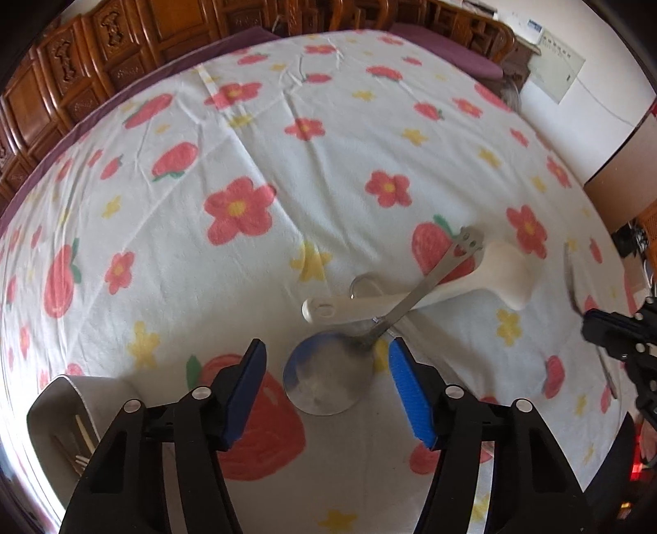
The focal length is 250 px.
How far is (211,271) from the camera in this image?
0.490 ft

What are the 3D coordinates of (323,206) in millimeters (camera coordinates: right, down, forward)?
(-3, -49, 167)

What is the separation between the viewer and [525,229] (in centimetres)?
17.1

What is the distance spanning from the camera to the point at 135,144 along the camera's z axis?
194mm

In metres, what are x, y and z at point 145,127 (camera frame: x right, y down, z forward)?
(-0.223, -0.186, 0.205)

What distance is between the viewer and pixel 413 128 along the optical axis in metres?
0.202

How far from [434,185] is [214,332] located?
19.0 cm

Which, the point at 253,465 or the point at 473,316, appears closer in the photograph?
the point at 253,465

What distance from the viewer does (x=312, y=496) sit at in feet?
0.350

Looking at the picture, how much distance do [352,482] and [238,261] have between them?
0.499 ft

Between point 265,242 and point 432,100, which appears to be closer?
point 265,242

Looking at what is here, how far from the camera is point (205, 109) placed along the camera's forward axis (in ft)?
0.686

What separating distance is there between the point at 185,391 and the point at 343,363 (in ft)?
0.319

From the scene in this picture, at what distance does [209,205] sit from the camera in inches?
6.51

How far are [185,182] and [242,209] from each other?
6.5cm

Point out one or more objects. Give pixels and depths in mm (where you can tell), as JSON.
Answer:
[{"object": "white ladle", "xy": [446, 293], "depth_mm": 143}, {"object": "holder", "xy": [62, 415]}, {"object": "big spoon", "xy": [329, 378], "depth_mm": 132}]

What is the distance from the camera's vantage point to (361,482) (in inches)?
4.37

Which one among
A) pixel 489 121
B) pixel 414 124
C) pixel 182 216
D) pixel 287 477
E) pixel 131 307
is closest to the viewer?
pixel 287 477
